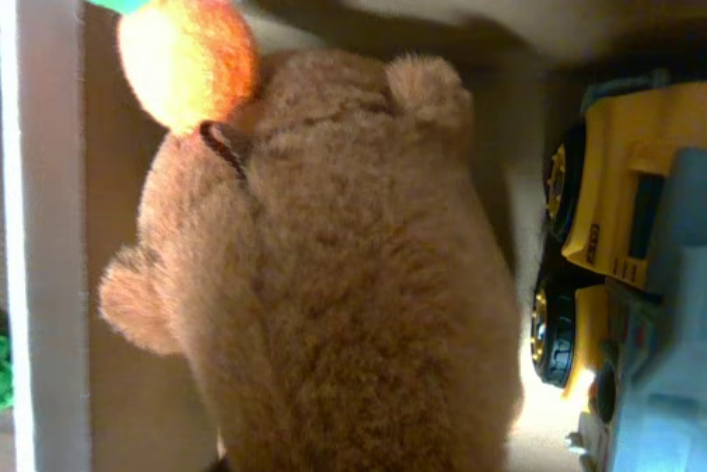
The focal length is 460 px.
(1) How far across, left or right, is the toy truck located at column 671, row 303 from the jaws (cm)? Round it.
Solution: right: 5 centimetres
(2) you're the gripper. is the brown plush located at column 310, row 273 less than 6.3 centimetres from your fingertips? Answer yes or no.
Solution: yes
